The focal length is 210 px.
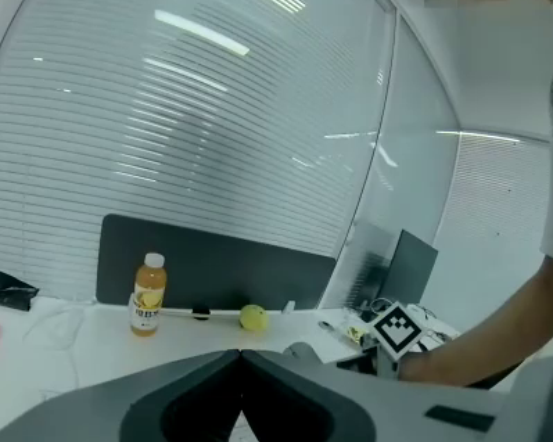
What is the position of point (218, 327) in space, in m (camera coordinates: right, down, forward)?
(-0.155, 0.294, 0.512)

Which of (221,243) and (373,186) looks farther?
(373,186)

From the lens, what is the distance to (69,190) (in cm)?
32.6

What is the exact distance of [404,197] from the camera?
1.052 m

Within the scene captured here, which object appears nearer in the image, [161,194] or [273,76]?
[161,194]

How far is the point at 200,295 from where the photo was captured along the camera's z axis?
0.536 meters

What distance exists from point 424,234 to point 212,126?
1504 mm

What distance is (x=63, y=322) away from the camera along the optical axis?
0.285 metres

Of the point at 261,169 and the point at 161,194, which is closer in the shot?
the point at 161,194

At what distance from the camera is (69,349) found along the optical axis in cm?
23.9

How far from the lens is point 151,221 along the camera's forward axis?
0.428 metres

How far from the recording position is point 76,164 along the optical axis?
1.072 feet

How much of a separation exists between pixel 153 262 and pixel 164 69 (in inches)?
17.29

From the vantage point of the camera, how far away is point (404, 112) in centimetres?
91.6

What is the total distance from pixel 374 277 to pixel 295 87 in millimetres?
955

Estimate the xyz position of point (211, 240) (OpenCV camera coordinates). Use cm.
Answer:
(-16.6, 4.8, 51.7)

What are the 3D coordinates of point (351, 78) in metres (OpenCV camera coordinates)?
(0.284, -0.524, 0.700)

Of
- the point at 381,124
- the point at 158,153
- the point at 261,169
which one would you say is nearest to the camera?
the point at 158,153

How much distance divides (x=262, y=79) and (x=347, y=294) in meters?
0.938

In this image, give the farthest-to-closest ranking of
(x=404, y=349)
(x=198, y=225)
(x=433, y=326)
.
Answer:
(x=433, y=326), (x=198, y=225), (x=404, y=349)

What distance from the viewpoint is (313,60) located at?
601 mm

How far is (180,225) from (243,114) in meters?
0.331

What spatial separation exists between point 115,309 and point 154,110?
500 millimetres
